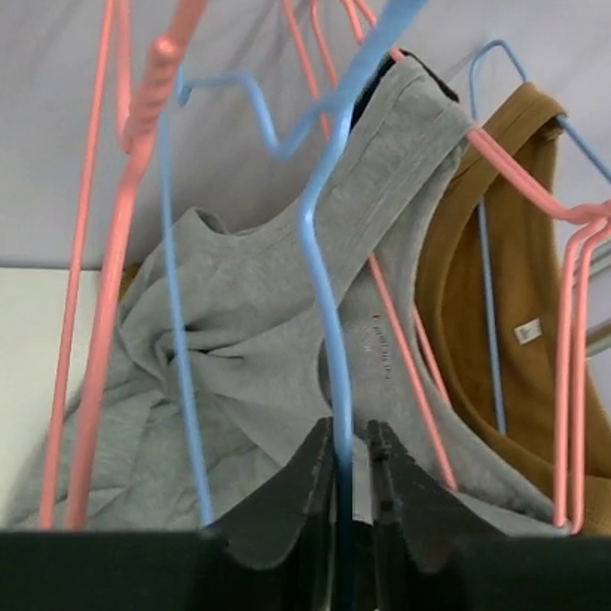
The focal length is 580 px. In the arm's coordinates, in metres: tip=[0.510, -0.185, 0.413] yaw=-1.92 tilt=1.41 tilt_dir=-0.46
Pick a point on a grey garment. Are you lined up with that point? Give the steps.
Grey garment: at (251, 315)
Where the gripper would land if lowered straight down: (80, 588)
Offset right in the image ≈ 0.046 m
Offset up in the image ≈ 0.166 m
Image right, in the arm's axes = (cos(yaw), sin(yaw)) = (cos(-1.92), sin(-1.92)) = (-0.342, -0.940)
Image up, in the arm's axes = (-sin(yaw), cos(yaw)) = (0.940, -0.342)
Move = offset right × image right + offset up × image up = 0.046 × (-0.342, -0.940) + 0.166 × (0.940, -0.342) = (0.140, -0.100) m
Target = tip + move = (0.510, -0.185) + (0.140, -0.100) = (0.650, -0.285) m
Distance to move = √(0.140² + (-0.100)²) = 0.172 m
Lined up (within 0.02 m)? 0.172 ≥ 0.02, so no
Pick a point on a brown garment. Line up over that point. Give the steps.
Brown garment: at (449, 290)
Where the gripper would land if lowered straight down: (80, 588)
Offset right in the image ≈ 0.160 m
Offset up in the image ≈ 0.185 m
Image right, in the arm's axes = (cos(yaw), sin(yaw)) = (cos(-1.92), sin(-1.92)) = (-0.342, -0.940)
Image up, in the arm's axes = (-sin(yaw), cos(yaw)) = (0.940, -0.342)
Move = offset right × image right + offset up × image up = 0.160 × (-0.342, -0.940) + 0.185 × (0.940, -0.342) = (0.119, -0.214) m
Target = tip + move = (0.510, -0.185) + (0.119, -0.214) = (0.629, -0.399) m
Distance to move = √(0.119² + (-0.214)²) = 0.245 m
Lined up before the move (within 0.02 m)? 0.245 ≥ 0.02, so no
